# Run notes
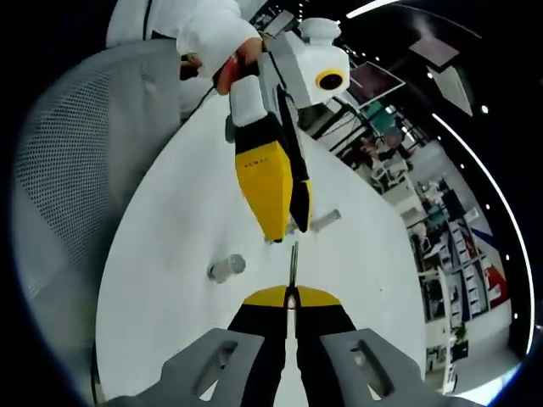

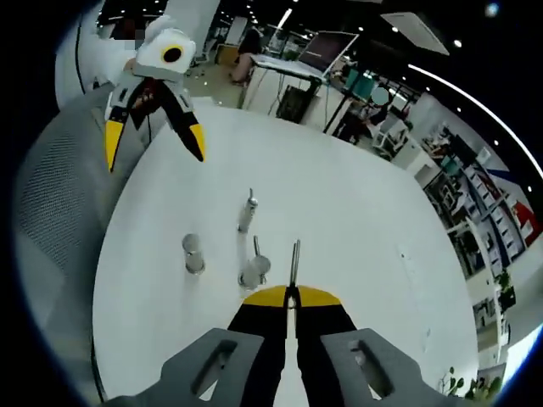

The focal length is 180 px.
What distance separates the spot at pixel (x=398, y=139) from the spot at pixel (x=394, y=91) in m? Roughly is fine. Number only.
2.59
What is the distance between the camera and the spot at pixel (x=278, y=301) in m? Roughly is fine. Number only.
0.09
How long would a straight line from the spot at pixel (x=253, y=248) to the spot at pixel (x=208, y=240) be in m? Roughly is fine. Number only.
0.06
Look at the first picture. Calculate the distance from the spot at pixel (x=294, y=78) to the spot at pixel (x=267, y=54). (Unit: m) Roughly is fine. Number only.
0.03
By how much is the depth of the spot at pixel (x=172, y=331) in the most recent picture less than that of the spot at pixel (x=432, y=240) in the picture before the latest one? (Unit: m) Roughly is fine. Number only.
2.94
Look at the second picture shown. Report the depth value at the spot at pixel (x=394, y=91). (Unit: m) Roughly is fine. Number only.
3.60
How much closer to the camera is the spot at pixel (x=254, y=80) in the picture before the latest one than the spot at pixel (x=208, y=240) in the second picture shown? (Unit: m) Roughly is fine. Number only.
0.14
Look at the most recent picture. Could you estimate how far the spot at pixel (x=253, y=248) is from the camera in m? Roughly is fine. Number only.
0.24
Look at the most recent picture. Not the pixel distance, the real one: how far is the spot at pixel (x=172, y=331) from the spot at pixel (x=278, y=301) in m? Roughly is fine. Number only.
0.15
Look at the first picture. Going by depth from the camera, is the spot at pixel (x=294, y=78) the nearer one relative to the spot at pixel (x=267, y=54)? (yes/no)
No.
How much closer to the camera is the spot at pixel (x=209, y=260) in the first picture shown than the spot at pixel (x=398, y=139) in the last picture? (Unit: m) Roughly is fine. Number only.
2.39
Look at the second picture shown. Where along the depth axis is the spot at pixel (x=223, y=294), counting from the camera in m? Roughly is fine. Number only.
0.19
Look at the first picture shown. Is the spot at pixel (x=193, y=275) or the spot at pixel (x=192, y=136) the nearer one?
spot at pixel (x=193, y=275)
